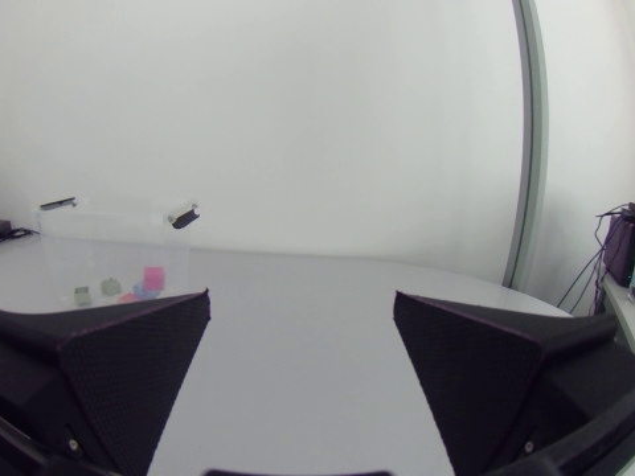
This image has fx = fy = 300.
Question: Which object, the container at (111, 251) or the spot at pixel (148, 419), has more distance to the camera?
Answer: The container at (111, 251)

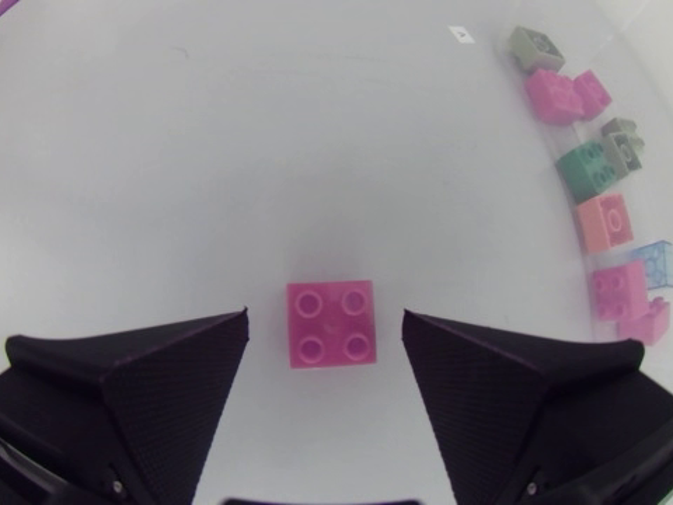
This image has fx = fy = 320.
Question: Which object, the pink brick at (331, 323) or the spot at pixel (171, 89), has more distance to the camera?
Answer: The spot at pixel (171, 89)

